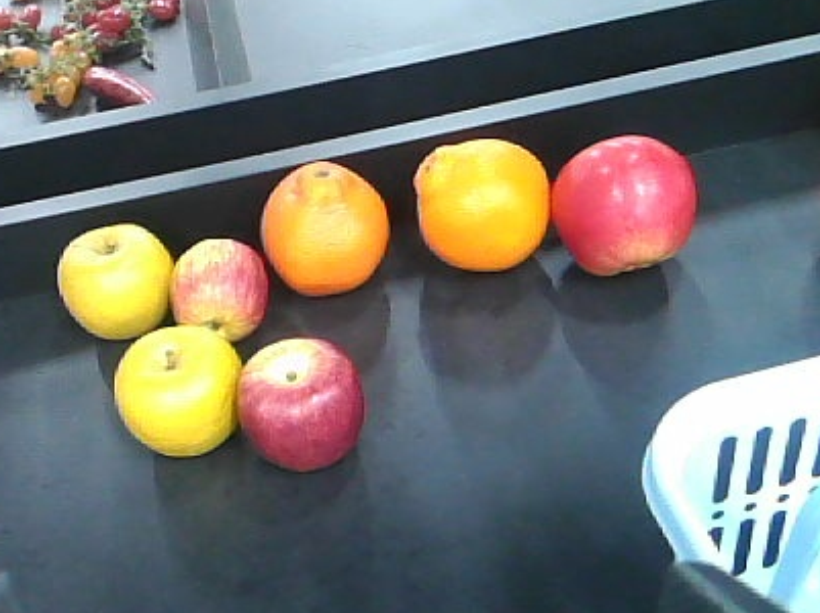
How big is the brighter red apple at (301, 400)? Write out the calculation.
Real size ≈ 8.0 cm
Edges: (301, 338), (301, 470)
Apparent size = 470 - 338 = 132 px
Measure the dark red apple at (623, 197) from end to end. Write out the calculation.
Real size ≈ 8.4 cm
Edges: (610, 140), (639, 265)
Apparent size = √((639 - 610)² + (265 - 140)²) = 128 px
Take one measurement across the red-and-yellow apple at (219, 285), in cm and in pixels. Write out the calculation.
Real size ≈ 6.5 cm
Edges: (175, 270), (266, 301)
Apparent size = √((266 - 175)² + (301 - 270)²) = 96 px
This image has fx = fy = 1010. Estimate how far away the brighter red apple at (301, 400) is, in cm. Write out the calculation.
Distance from the camera = focal length × real size / apparent size = 1010 × 8.0 / 132 = 61.2 cm
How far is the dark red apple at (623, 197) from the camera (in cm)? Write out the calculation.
Distance from the camera = focal length × real size / apparent size = 1010 × 8.4 / 128 = 66.3 cm
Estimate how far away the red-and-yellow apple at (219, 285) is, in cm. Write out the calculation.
Distance from the camera = focal length × real size / apparent size = 1010 × 6.5 / 96 = 68.4 cm
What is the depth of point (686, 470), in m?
0.428
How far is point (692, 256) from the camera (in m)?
0.716
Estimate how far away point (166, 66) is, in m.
1.007
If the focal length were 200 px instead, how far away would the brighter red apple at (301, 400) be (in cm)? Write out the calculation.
Distance from the camera = focal length × real size / apparent size = 200 × 8.0 / 132 = 12.1 cm
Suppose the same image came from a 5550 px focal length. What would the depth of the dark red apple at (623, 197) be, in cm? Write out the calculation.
Distance from the camera = focal length × real size / apparent size = 5550 × 8.4 / 128 = 364.2 cm
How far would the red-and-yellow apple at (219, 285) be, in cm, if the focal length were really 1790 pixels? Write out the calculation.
Distance from the camera = focal length × real size / apparent size = 1790 × 6.5 / 96 = 121.2 cm
